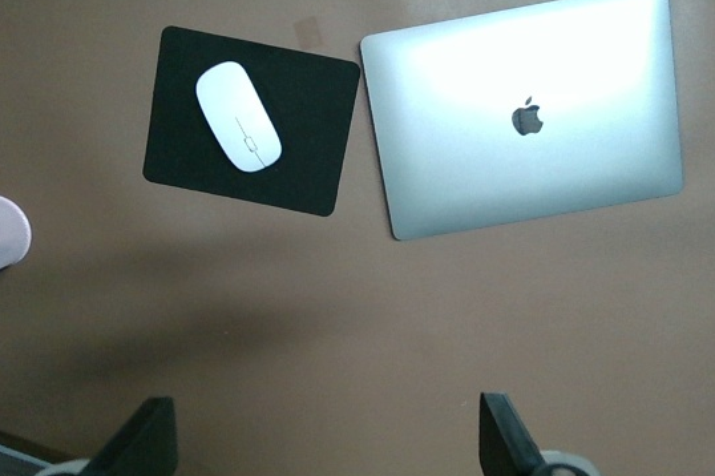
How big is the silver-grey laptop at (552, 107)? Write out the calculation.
Real size ≈ 30.2 cm
Edge pixels: (376, 138), (674, 86)
Size in the image = √((674 - 376)² + (138 - 86)²) = 303 px
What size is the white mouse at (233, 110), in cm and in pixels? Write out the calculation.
Real size ≈ 11.0 cm
Edge pixels: (212, 68), (262, 168)
Size in the image = √((262 - 212)² + (168 - 68)²) = 112 px
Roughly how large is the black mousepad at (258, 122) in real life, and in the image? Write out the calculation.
Real size ≈ 20.3 cm
Edge pixels: (153, 102), (345, 140)
Size in the image = √((345 - 153)² + (140 - 102)²) = 196 px
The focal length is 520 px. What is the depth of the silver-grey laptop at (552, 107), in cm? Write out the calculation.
Distance = focal length × real size / size in the image = 520 × 30.2 / 303 = 51.8 cm
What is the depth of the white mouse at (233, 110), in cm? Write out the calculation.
Distance = focal length × real size / size in the image = 520 × 11.0 / 112 = 51.1 cm
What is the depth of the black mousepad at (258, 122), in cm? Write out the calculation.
Distance = focal length × real size / size in the image = 520 × 20.3 / 196 = 53.9 cm
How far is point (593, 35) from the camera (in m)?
0.503
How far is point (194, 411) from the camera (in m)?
0.590
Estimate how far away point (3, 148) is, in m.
0.547
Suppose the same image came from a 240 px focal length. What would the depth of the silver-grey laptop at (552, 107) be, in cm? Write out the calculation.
Distance = focal length × real size / size in the image = 240 × 30.2 / 303 = 23.9 cm
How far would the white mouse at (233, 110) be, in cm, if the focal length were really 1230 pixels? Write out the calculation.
Distance = focal length × real size / size in the image = 1230 × 11.0 / 112 = 120.8 cm
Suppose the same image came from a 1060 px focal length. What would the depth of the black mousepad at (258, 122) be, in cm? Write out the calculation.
Distance = focal length × real size / size in the image = 1060 × 20.3 / 196 = 109.8 cm
